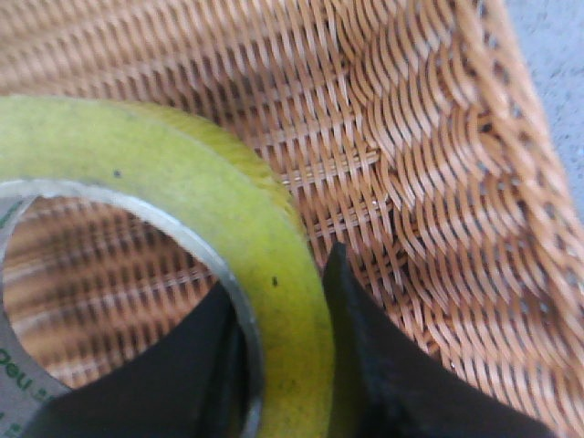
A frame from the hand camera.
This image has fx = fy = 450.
pixel (366, 158)/pixel (291, 240) closer to camera: pixel (291, 240)
pixel (277, 384) depth (from camera) (centimeters): 9.6
measured depth of pixel (522, 62) (centimeters): 14.1
nearer item, pixel (455, 232) vs pixel (161, 188): pixel (161, 188)
distance from camera to pixel (478, 62) (centimeters): 14.2
